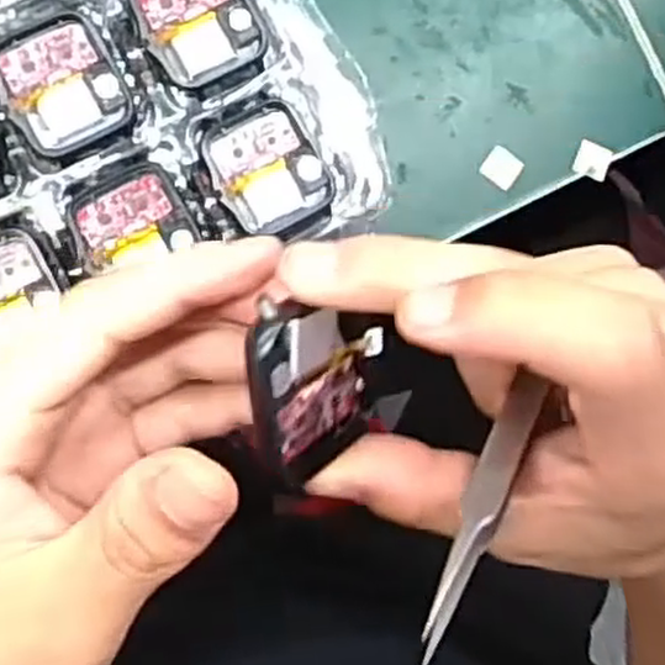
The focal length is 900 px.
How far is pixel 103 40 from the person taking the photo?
0.297m

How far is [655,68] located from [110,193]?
10.64 inches

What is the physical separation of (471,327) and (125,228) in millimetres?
167

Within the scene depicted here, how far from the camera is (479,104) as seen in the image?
0.409 m

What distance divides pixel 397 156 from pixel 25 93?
6.78 inches

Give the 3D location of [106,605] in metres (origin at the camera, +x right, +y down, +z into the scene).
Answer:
(-0.047, 0.057, 0.198)

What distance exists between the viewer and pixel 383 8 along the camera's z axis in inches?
15.77

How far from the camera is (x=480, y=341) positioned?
17.2cm

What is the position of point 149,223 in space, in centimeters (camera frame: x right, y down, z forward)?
(-6.2, -3.7, 30.5)

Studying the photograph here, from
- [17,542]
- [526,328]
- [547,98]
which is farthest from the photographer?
[547,98]

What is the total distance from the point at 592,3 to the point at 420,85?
9.5cm

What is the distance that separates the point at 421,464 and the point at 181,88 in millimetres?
158

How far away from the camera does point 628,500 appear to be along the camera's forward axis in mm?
202

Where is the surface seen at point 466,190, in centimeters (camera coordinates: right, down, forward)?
(6.2, -6.6, 41.1)

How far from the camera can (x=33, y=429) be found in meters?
0.209

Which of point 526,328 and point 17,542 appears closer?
point 526,328

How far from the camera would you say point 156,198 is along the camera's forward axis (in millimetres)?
305

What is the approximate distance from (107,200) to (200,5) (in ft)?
0.242

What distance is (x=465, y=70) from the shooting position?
0.407 metres

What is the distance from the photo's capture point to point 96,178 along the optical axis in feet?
0.991

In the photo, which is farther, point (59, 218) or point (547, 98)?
point (547, 98)

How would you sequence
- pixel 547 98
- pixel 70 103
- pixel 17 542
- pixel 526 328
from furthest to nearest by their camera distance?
pixel 547 98 > pixel 70 103 > pixel 17 542 > pixel 526 328
